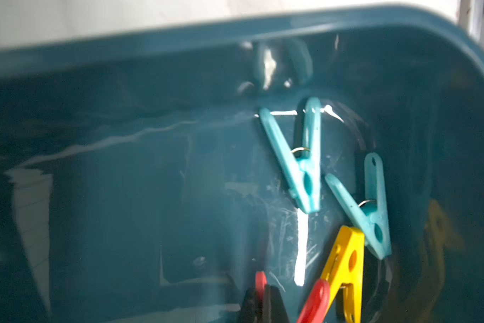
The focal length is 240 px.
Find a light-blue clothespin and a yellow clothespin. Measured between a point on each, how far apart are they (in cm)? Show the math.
Light-blue clothespin: pixel (302, 169), depth ≈ 12.2 cm
Yellow clothespin: pixel (342, 272), depth ≈ 13.1 cm
Gap across the image ≈ 5.9 cm
Depth gap = 13.1 - 12.2 = 0.9 cm
Straight-line distance = sqrt(gap across the image^2 + depth gap^2) = sqrt(5.9^2 + 0.9^2) = 6.0 cm
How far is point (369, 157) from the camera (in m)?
0.135
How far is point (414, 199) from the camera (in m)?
0.128
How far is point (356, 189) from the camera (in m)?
0.139
